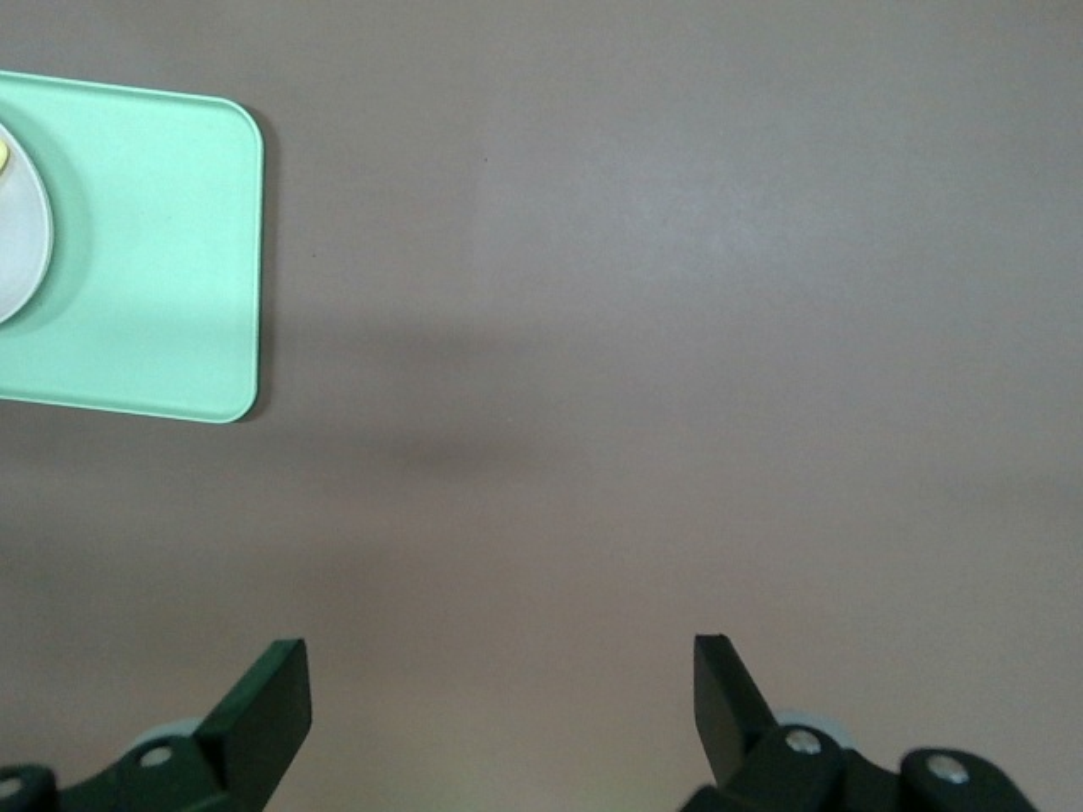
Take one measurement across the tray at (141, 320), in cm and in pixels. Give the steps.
Physical size ≈ 26.8 cm
Opposite edges: (124, 411), (132, 88)
Apparent size = sqrt((132 - 124)^2 + (411 - 88)^2) = 323 px
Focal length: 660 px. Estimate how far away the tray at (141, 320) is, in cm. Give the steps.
Depth = focal length * physical size / apparent size = 660 * 26.8 / 323 = 54.8 cm
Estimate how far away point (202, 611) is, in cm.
61.8
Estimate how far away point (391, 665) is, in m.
0.62
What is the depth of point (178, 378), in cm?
56.7
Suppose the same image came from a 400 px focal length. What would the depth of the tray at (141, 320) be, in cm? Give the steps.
Depth = focal length * physical size / apparent size = 400 * 26.8 / 323 = 33.2 cm
